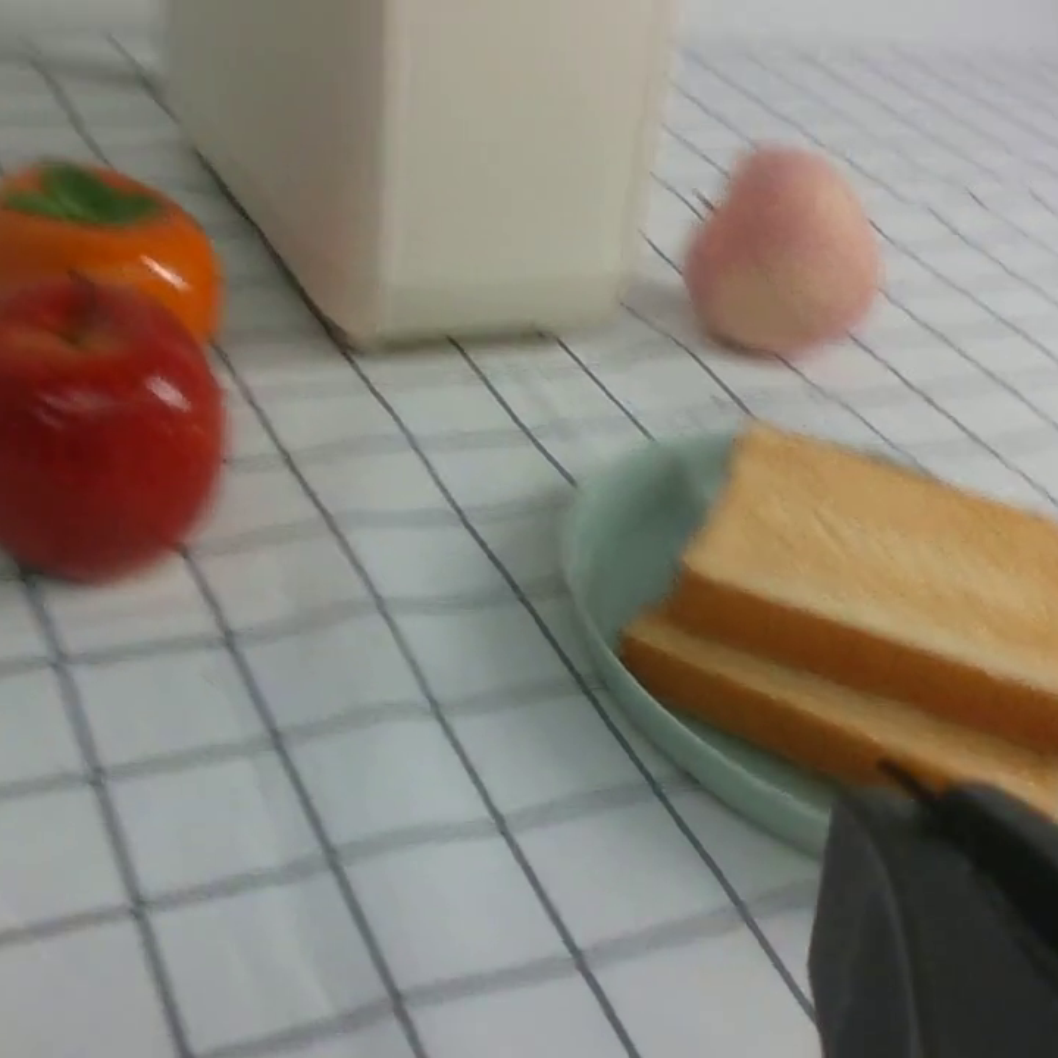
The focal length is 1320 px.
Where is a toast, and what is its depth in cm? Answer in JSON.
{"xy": [814, 722], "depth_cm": 35.8}
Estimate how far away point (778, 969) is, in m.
0.320
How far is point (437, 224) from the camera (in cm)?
47.7
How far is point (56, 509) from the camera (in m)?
0.362
